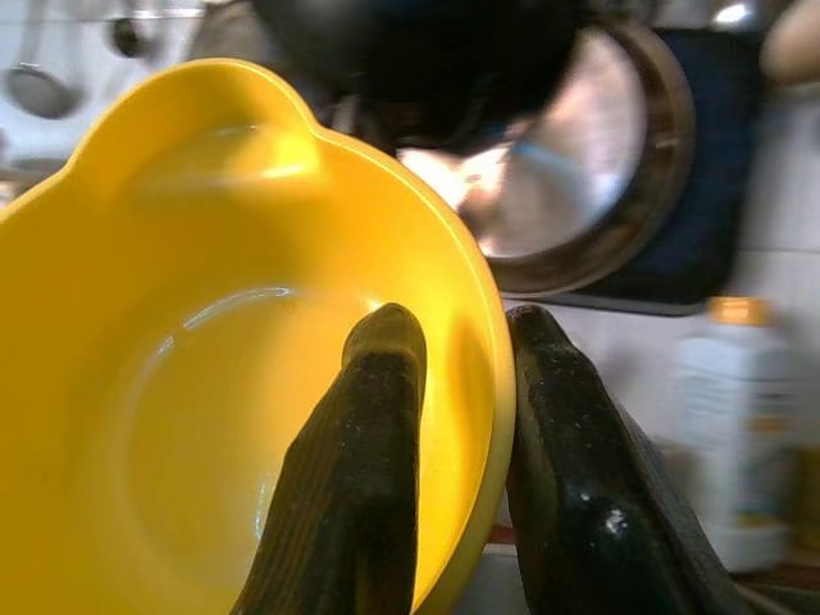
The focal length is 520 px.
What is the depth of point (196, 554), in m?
0.134
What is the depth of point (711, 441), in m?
0.427
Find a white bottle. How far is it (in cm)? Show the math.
Position in the image: (736, 370)
Edge pixels: (736, 297), (736, 572)
Span in the image = 572 − 297 = 275 px
Physical span ≈ 22.3 cm
Depth = focal length × physical span ÷ span in the image = 520 × 22.3 ÷ 275 = 42.2 cm
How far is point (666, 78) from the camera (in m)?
0.414
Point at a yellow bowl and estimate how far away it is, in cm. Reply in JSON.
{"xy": [192, 272], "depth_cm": 15.1}
